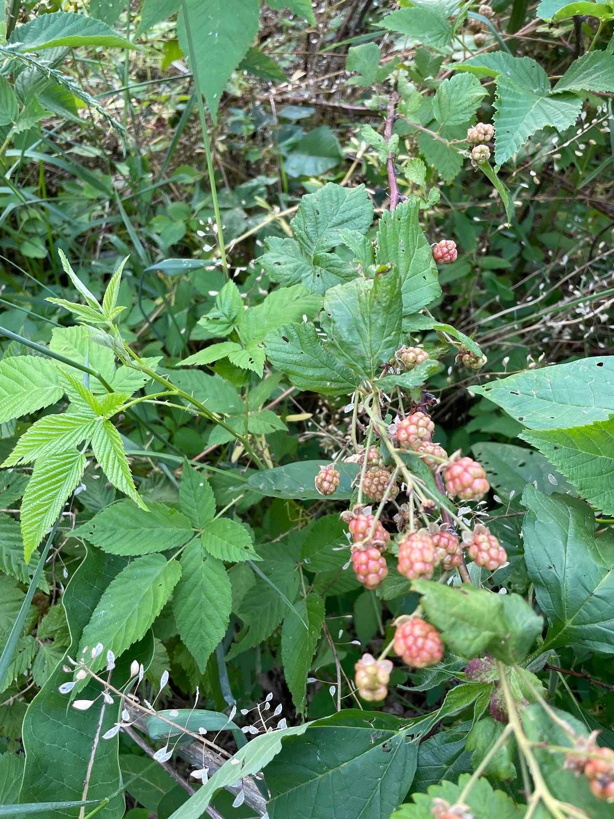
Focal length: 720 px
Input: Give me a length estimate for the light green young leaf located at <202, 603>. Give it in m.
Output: 0.066 m
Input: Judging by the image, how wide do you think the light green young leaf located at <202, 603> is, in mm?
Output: 28 mm
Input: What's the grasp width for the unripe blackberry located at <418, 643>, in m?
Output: 0.016 m
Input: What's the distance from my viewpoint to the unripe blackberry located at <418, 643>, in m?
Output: 0.217 m
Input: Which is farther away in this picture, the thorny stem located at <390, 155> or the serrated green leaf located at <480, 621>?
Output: the thorny stem
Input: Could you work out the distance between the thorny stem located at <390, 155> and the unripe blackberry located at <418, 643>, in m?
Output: 0.278 m
